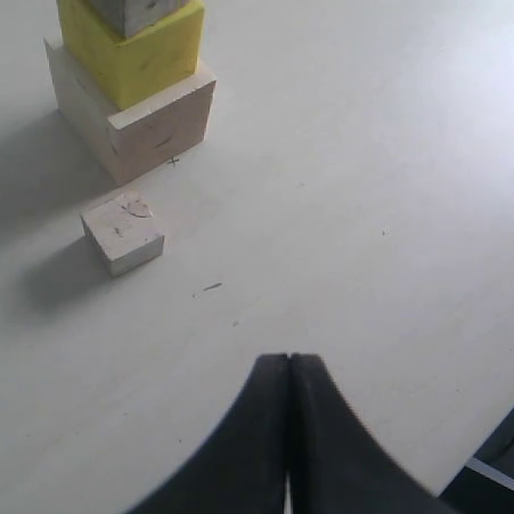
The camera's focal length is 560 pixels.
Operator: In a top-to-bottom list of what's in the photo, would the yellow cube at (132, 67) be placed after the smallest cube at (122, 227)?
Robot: no
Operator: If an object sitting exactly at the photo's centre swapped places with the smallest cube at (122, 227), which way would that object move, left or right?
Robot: left
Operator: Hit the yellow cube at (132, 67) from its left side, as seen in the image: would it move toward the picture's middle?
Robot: yes
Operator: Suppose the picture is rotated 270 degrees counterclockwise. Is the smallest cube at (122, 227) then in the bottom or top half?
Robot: top
